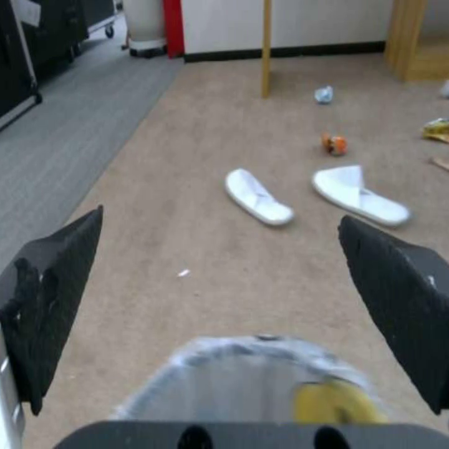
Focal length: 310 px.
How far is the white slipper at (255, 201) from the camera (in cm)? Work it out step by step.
Physical size: about 8.6 cm
Edge pixels: (247, 211), (266, 189)
Size in the image = sqrt((266 - 247)^2 + (211 - 189)^2) = 29 px
Distance from the camera = focal length * physical size / size in the image = 310 * 8.6 / 29 = 91.9 cm
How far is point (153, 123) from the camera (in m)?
1.39
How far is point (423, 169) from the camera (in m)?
0.91
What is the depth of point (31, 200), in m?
1.04
